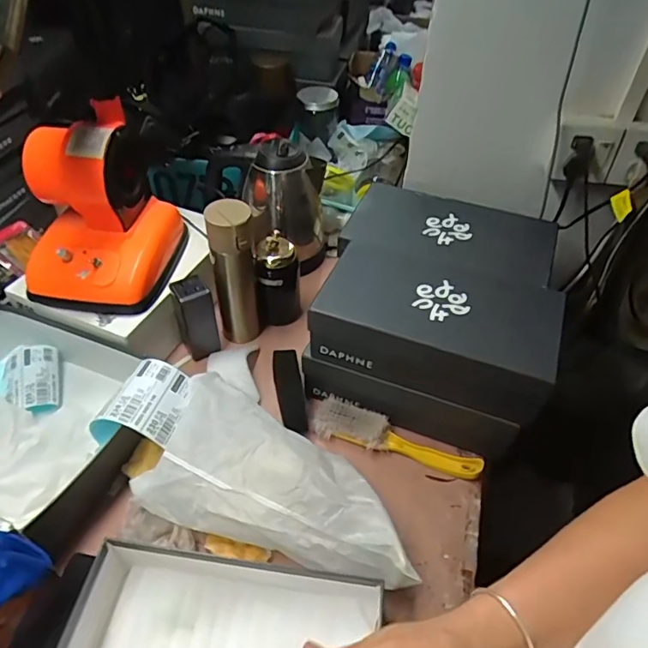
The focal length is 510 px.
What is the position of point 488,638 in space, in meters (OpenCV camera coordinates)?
(0.104, 0.199, 0.324)

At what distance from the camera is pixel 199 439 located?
2.029 ft

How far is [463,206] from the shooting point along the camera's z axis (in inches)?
31.20

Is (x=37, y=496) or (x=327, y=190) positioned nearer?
(x=37, y=496)

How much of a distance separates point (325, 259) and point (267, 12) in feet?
1.682

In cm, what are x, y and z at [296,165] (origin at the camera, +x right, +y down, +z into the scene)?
(-4.5, -25.8, 83.0)

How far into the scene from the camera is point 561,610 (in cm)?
33.6

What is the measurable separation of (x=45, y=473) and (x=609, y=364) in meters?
0.980

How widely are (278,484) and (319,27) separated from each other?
36.70 inches

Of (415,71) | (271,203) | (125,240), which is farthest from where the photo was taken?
(415,71)

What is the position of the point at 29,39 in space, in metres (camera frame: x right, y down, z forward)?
(-0.695, -0.670, 1.206)

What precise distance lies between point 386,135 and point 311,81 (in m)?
0.202

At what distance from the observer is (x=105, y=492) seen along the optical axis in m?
0.664

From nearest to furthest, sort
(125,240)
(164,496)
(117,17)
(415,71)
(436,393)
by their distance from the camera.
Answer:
(164,496) → (436,393) → (125,240) → (117,17) → (415,71)

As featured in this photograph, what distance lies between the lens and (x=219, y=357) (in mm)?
804

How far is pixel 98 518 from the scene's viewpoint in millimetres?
652

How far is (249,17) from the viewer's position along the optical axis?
1.049 metres

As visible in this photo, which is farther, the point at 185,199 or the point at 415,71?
the point at 415,71

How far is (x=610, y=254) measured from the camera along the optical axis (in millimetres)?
780

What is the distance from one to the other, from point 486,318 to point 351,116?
793 mm

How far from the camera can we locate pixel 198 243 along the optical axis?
0.874m

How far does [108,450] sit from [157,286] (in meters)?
0.241

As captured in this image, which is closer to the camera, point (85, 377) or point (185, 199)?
point (85, 377)
